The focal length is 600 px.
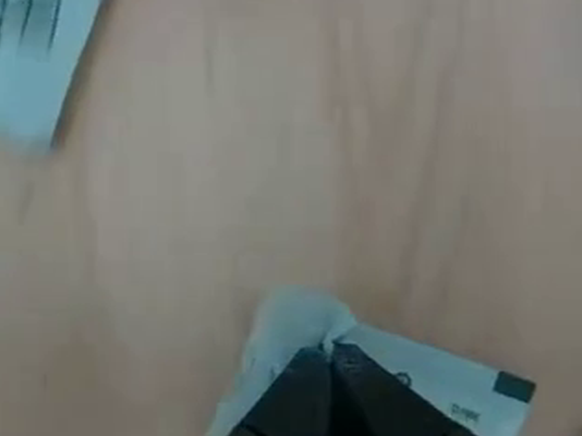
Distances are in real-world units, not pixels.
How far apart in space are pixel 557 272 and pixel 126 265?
0.266 feet

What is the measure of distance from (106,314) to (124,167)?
0.029 m

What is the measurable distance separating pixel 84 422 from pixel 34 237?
3.7 cm

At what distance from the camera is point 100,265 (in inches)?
4.44

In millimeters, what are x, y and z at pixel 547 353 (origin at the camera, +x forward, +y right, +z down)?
(113, 48, 26)

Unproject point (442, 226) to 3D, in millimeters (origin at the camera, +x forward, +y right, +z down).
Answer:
(114, 28, 2)

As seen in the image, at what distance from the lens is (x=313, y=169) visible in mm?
114

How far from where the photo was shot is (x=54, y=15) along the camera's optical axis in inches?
4.53

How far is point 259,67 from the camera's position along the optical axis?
115mm

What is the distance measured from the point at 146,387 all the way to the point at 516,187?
0.260ft

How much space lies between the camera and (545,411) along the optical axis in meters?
0.112

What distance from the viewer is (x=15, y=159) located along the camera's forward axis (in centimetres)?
11.4

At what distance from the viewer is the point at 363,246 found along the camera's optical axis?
0.373 ft

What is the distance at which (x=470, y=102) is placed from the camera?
0.115 m

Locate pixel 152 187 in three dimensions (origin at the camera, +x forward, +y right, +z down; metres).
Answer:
(0.114, -0.027, -0.006)

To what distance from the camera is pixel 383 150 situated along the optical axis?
0.376 ft

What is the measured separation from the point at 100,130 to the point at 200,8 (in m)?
0.030
